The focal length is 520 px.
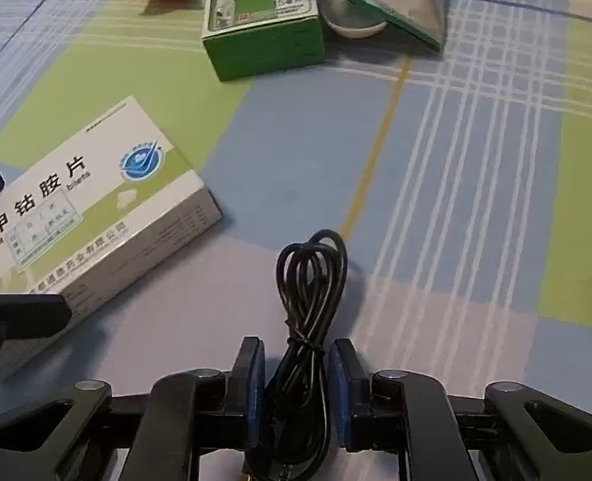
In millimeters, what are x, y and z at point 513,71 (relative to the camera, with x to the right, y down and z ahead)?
(102, -79, 224)

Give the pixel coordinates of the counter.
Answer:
(475,189)

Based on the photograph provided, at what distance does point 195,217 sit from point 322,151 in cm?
6.1

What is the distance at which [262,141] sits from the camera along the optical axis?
0.231 meters

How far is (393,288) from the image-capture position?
0.609 feet

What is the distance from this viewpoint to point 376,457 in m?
0.146

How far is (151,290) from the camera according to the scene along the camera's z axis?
0.205 meters

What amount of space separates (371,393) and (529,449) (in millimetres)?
43

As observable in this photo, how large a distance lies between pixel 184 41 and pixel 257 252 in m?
0.148

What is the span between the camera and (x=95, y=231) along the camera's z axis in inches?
7.55

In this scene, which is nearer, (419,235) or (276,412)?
(276,412)

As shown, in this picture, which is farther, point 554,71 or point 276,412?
point 554,71

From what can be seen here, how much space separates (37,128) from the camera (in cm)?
27.0

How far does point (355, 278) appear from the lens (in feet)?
0.623

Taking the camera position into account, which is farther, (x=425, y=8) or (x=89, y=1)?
(x=89, y=1)

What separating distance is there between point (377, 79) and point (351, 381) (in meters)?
0.167

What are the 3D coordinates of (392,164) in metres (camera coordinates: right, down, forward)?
(0.039, -0.031, 0.212)

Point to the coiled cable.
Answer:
(310, 301)

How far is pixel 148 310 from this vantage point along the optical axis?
0.201 metres
